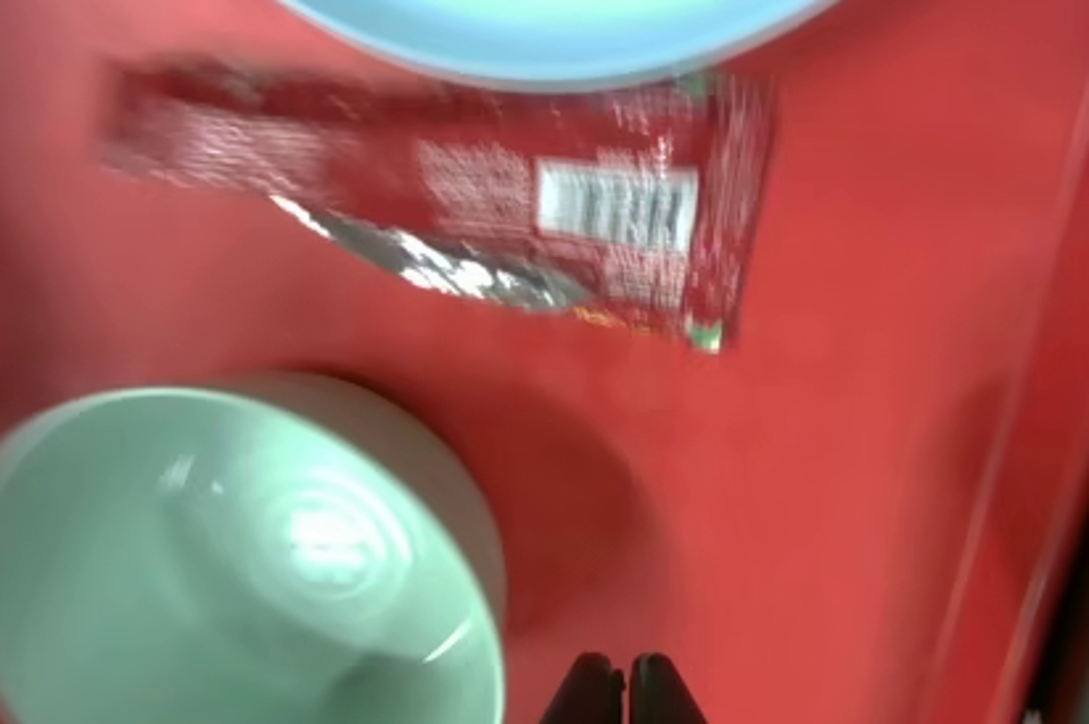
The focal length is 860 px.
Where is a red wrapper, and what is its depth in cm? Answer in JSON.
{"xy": [469, 183], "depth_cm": 17.2}
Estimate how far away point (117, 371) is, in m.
0.212
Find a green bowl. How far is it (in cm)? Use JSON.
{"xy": [218, 606], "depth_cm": 22.0}
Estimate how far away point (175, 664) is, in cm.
20.9
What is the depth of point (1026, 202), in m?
0.175
